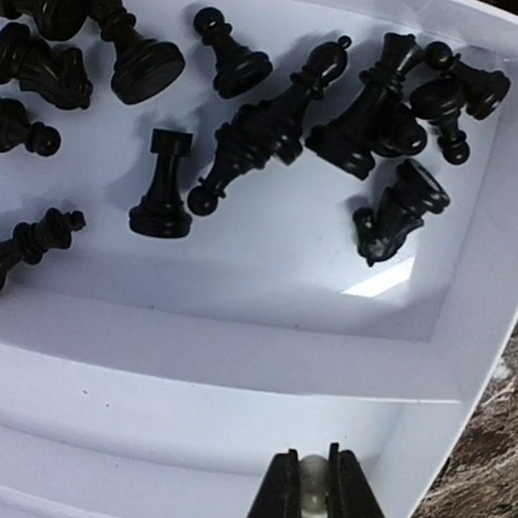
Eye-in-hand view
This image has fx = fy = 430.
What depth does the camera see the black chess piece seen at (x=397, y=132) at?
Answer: About 10.4 centimeters.
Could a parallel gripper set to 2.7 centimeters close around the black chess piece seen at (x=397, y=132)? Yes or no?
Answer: Yes.
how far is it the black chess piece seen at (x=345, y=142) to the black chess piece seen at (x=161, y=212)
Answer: Just about 5.0 centimeters.
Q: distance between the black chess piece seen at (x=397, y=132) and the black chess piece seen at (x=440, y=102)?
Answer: Close to 1.4 centimeters.
